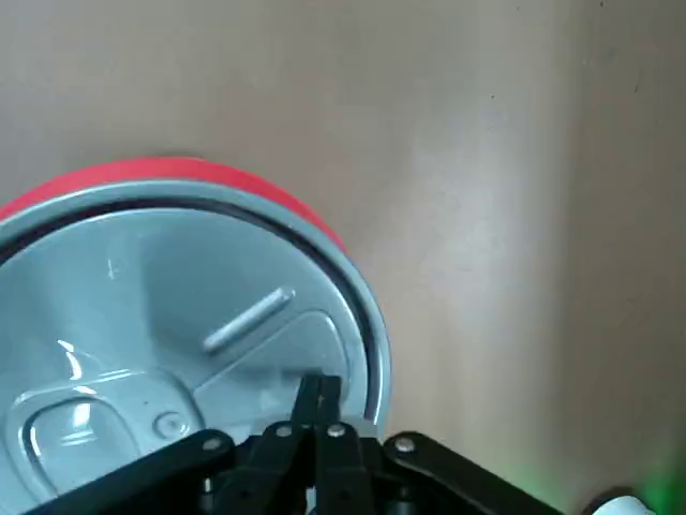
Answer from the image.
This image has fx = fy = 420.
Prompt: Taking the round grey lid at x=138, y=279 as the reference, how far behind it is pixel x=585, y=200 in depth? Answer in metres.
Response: 0.318

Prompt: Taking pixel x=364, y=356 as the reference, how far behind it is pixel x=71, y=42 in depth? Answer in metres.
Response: 0.111

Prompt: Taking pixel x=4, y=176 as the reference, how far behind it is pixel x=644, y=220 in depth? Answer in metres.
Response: 0.216

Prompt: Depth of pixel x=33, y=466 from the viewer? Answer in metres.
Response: 0.142

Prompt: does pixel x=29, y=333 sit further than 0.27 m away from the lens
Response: No.

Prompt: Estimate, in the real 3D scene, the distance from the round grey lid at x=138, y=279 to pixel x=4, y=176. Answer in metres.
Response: 0.223

